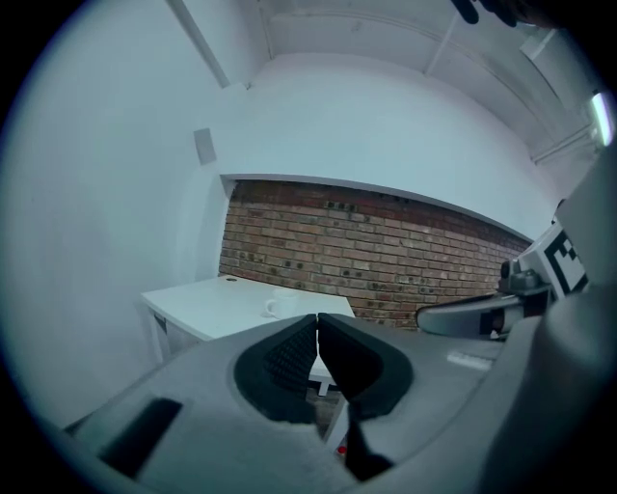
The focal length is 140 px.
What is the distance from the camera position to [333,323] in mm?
93

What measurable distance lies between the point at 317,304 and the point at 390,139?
1.042 meters

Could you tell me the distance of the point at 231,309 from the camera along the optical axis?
1.534ft

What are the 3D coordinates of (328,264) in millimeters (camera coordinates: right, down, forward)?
(106, 110, 874)

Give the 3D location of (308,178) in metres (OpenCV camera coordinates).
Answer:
(-0.011, -0.395, 0.791)

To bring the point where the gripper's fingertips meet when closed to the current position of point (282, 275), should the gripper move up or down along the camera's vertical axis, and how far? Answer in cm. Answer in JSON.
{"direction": "down", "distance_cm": 12.7}

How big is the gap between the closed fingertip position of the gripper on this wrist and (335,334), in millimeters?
25

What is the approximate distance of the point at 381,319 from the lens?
32.57 inches

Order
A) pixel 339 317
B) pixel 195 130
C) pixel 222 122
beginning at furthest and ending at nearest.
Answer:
1. pixel 222 122
2. pixel 195 130
3. pixel 339 317

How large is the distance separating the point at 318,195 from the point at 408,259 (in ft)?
2.332

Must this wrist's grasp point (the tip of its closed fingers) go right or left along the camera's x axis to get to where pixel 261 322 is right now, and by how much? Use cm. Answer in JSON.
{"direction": "left", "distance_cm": 16.6}

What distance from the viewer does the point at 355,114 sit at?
725 millimetres

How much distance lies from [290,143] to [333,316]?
3.148 ft

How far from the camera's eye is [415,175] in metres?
0.702

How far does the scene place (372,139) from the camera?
0.719 meters

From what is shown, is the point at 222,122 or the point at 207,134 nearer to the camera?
the point at 207,134

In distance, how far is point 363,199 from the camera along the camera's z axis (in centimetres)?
87.8

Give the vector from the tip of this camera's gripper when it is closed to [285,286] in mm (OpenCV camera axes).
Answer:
(-164, 193, 776)

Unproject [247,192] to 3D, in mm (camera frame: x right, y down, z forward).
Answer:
(-445, -381, 940)

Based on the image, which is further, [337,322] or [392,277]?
[392,277]

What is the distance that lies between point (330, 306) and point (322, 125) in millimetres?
1040

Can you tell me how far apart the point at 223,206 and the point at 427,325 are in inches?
44.43

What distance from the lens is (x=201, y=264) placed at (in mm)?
774

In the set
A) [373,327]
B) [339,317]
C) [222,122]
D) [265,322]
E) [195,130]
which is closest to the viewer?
[373,327]

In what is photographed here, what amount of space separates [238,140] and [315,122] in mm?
521

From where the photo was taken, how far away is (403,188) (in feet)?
2.345

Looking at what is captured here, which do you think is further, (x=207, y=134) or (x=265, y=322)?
(x=207, y=134)
